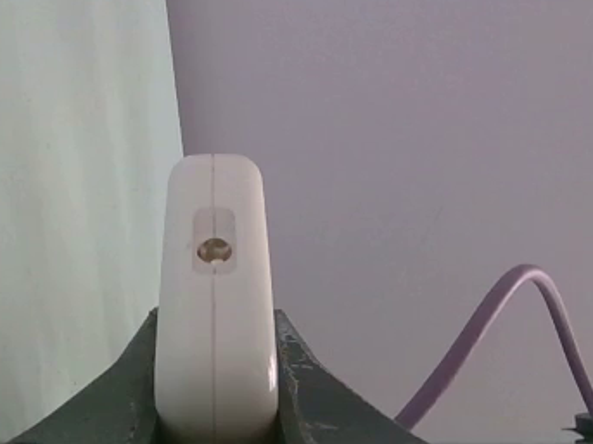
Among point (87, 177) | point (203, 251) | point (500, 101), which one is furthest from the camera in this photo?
point (500, 101)

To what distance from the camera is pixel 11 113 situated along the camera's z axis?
14.54 inches

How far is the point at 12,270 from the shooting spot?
1.165 feet

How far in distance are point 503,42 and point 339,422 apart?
0.795m

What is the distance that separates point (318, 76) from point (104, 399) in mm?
773

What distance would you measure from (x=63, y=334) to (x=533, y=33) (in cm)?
64.8

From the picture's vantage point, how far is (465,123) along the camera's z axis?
32.52 inches

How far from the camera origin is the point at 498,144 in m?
0.824

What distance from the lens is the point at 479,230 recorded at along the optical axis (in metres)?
0.835

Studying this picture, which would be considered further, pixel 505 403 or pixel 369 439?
pixel 505 403

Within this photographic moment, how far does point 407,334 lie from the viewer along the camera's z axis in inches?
33.60

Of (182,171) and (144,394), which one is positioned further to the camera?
(182,171)

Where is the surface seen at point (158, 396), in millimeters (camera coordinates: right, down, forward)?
(-19, 24, 93)

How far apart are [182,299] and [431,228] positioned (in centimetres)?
76.2

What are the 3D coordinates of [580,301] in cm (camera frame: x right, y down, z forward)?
(33.2, 9.4, 83.2)

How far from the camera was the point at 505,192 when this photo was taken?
32.63 inches

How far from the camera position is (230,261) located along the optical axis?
0.349 ft

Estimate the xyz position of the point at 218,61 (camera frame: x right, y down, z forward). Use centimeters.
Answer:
(-9.9, -20.3, 84.6)

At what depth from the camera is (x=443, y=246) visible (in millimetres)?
841

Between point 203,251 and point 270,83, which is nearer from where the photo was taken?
point 203,251

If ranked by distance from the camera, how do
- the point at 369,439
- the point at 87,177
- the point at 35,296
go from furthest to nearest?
1. the point at 87,177
2. the point at 35,296
3. the point at 369,439

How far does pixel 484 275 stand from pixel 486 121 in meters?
0.184

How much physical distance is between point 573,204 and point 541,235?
0.164 ft
